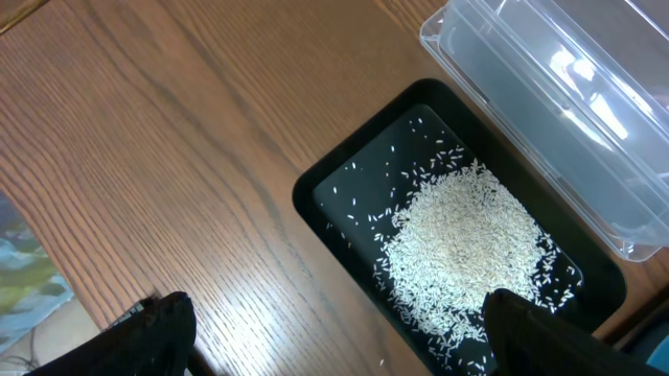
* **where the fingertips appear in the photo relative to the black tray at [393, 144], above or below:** below
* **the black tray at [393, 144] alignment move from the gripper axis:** right by 6cm, then down by 4cm
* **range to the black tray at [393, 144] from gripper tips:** 28cm
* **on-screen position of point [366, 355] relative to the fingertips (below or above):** below
